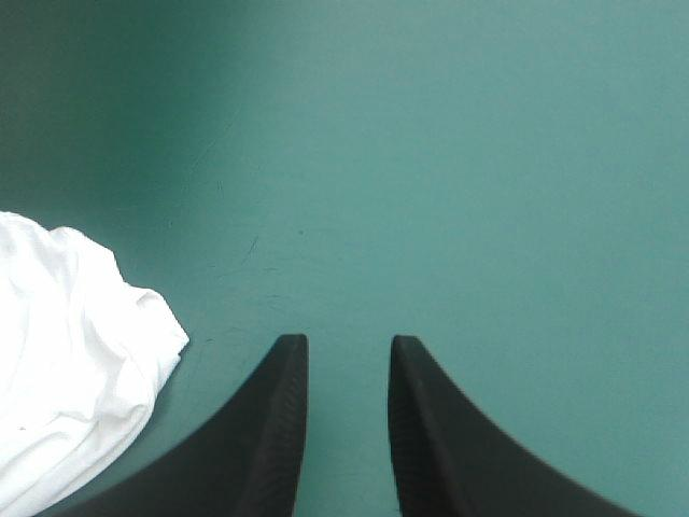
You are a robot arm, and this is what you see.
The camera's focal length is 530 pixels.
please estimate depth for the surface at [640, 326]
43.0 cm

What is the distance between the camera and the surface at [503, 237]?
44.1 cm

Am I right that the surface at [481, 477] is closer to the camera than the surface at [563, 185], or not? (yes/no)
yes

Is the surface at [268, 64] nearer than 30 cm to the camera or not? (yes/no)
no

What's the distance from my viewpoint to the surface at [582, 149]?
47.5 cm

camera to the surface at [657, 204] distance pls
46.6 cm

